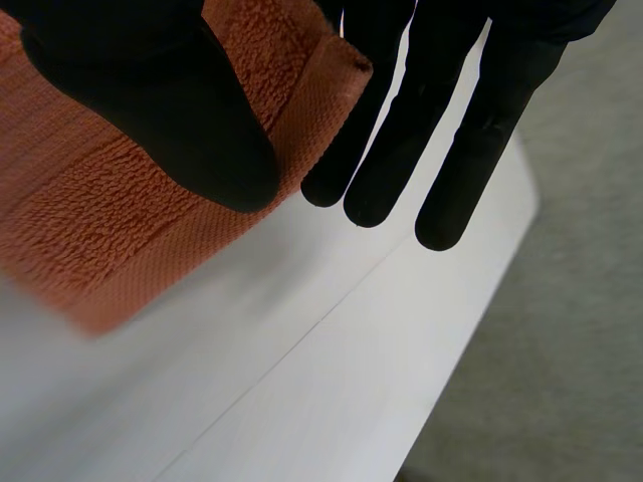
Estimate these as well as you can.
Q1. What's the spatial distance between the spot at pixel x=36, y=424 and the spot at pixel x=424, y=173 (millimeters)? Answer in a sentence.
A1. A string stretched from the spot at pixel x=36, y=424 to the spot at pixel x=424, y=173 would measure 343 mm.

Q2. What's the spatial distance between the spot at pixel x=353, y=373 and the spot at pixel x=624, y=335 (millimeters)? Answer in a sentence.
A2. A string stretched from the spot at pixel x=353, y=373 to the spot at pixel x=624, y=335 would measure 641 mm.

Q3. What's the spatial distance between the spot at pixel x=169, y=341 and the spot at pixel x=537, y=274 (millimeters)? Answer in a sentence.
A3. A string stretched from the spot at pixel x=169, y=341 to the spot at pixel x=537, y=274 would measure 701 mm.

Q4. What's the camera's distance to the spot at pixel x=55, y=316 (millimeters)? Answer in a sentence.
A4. From the lens, the spot at pixel x=55, y=316 is about 158 mm away.

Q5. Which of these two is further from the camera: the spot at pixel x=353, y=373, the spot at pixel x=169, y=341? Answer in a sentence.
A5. Of the spot at pixel x=353, y=373 and the spot at pixel x=169, y=341, the one farther from the camera is the spot at pixel x=353, y=373.

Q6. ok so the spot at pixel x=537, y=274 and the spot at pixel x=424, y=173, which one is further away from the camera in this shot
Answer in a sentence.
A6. Between the spot at pixel x=537, y=274 and the spot at pixel x=424, y=173, the one lying at greater depth is the spot at pixel x=537, y=274.

